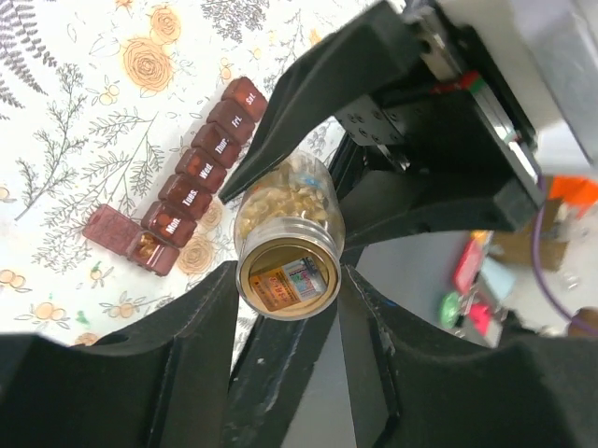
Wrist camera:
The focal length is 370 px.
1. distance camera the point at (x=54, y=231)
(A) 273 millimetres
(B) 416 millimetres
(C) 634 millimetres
A
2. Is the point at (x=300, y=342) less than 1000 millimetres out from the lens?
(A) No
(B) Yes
B
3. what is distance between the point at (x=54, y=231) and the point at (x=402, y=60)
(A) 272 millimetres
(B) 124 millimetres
A
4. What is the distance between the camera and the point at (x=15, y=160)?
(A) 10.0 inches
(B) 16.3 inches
A
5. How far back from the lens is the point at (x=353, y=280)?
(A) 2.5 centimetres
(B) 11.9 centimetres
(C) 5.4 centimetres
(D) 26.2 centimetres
B
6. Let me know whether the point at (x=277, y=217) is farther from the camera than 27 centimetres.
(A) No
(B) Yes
A
